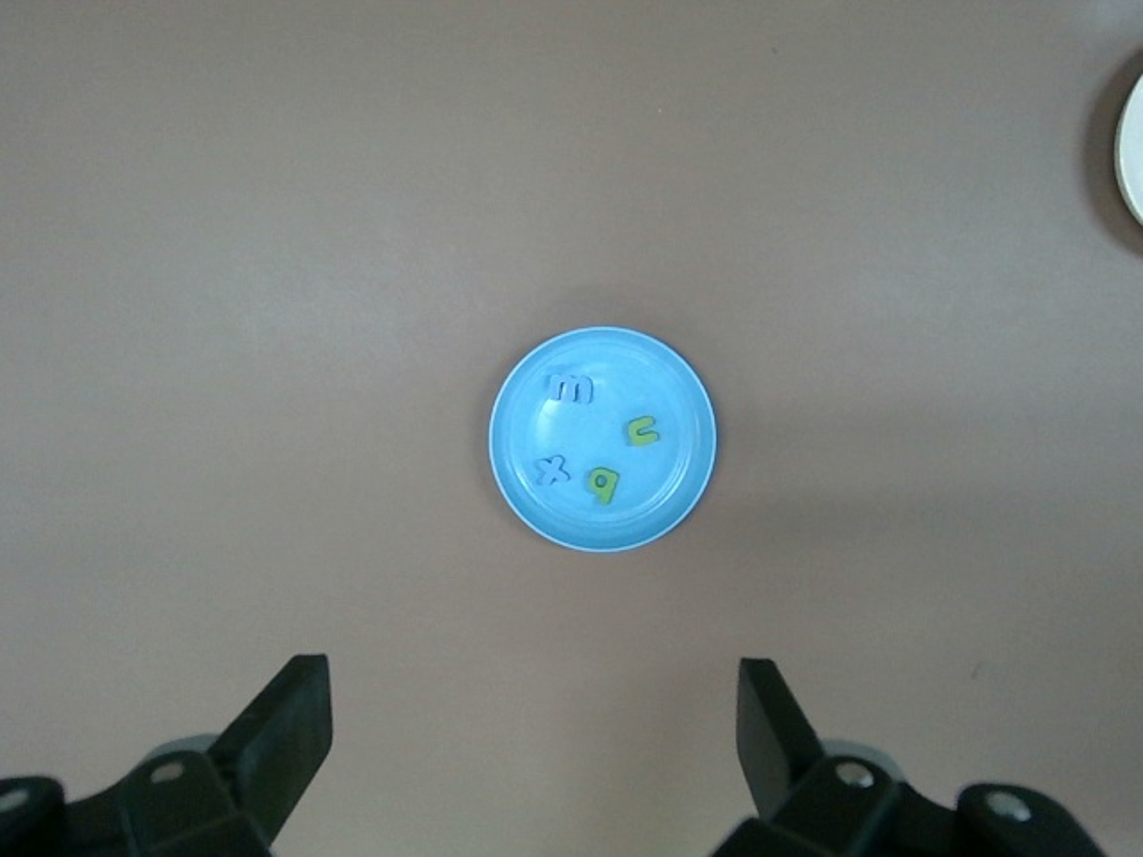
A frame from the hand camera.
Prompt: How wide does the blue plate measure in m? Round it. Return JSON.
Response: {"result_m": 0.20}

